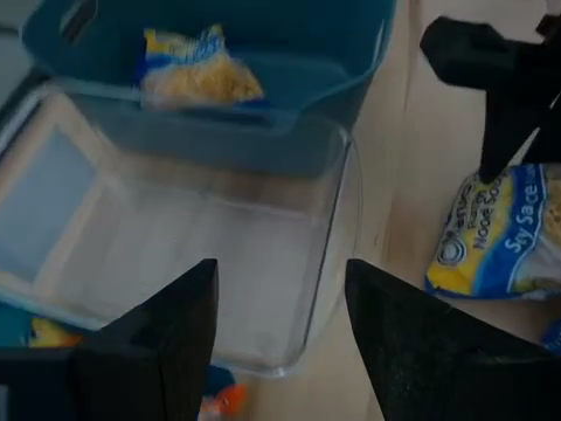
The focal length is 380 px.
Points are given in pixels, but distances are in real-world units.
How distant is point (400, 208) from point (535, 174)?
0.096 m

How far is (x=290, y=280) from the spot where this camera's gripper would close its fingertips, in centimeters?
18.9

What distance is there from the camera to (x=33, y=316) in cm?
24.9

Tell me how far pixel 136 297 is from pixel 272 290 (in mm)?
108

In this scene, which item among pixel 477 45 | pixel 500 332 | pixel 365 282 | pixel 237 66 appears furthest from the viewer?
pixel 237 66

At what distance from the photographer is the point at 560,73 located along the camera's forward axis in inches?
8.33

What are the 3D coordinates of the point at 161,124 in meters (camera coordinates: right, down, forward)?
(-0.095, -0.068, 0.295)

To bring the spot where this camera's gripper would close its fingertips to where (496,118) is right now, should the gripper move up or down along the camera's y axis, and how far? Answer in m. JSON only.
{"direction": "up", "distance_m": 0.078}

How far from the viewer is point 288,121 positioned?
0.252 metres

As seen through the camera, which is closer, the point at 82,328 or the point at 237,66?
the point at 82,328

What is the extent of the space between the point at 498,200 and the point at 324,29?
0.233 meters

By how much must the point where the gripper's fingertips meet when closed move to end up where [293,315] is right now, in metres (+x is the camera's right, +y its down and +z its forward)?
(0.007, 0.058, 0.173)

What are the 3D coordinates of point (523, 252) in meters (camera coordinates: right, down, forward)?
(0.153, 0.026, 0.248)

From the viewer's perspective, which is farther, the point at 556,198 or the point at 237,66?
the point at 237,66

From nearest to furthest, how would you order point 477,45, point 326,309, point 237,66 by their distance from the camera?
point 477,45 → point 326,309 → point 237,66

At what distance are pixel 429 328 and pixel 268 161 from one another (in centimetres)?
25.4

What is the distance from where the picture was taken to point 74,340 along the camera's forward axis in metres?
0.245

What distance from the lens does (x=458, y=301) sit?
0.286m

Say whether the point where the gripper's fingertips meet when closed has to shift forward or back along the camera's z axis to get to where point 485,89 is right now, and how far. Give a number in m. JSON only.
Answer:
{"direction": "forward", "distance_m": 0.101}

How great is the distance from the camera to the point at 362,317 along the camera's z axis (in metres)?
0.094

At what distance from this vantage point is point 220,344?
0.272 metres

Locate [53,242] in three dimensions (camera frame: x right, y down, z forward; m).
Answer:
(-0.191, 0.027, 0.304)

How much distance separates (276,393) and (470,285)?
0.151m

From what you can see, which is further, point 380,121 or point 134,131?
point 380,121

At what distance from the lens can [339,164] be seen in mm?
235

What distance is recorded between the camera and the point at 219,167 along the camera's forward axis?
345mm

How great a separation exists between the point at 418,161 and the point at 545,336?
162mm
